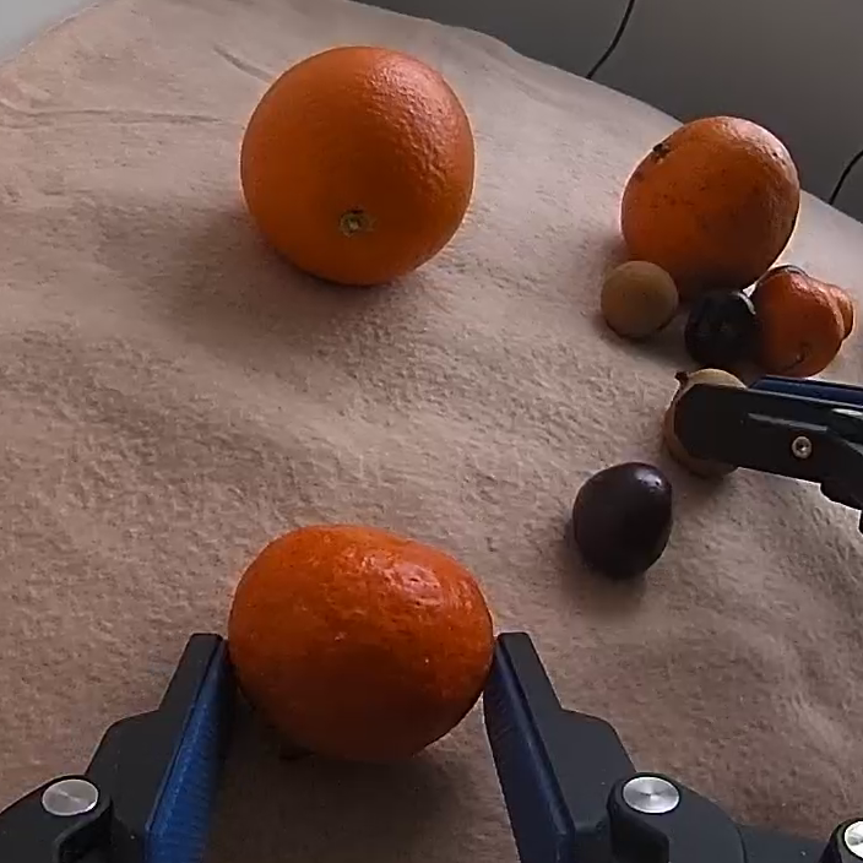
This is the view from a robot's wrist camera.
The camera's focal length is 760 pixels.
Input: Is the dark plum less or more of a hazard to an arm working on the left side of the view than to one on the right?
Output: Less.
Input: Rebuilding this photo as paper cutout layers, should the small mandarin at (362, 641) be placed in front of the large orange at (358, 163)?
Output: Yes.
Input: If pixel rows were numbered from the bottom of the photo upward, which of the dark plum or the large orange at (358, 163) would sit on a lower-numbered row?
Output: The dark plum.
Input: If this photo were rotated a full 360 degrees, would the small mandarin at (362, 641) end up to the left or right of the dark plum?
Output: Left.
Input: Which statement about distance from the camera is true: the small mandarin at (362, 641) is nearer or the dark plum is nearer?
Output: The small mandarin is nearer.
